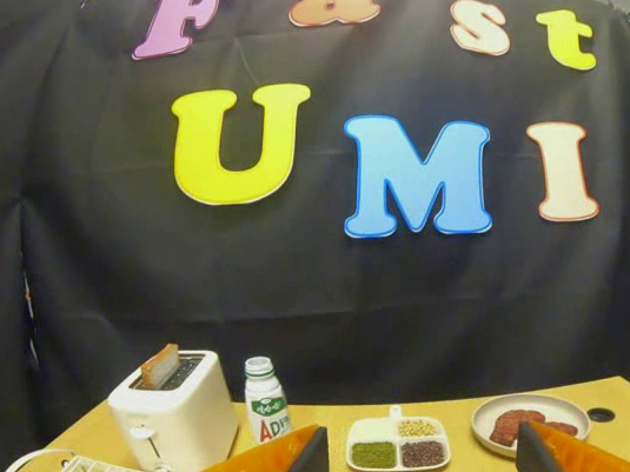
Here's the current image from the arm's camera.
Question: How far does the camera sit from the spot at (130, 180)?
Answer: The depth is 82.0 cm.

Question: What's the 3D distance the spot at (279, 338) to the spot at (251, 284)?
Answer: Around 14.5 cm.

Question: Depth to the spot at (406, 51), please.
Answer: 84.1 cm, roughly.

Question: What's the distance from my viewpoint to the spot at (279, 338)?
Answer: 80.6 cm, roughly.

